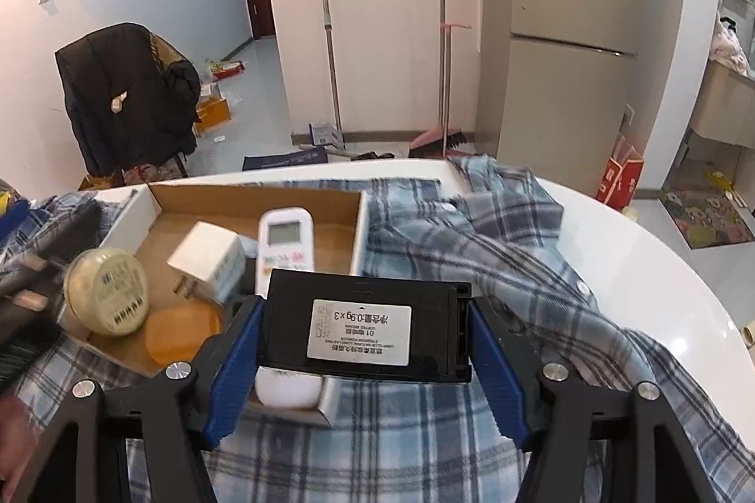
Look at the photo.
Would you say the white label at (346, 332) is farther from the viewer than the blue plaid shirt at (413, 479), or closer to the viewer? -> Closer
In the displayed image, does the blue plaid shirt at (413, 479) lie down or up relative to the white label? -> Down
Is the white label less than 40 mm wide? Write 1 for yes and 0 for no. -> 1
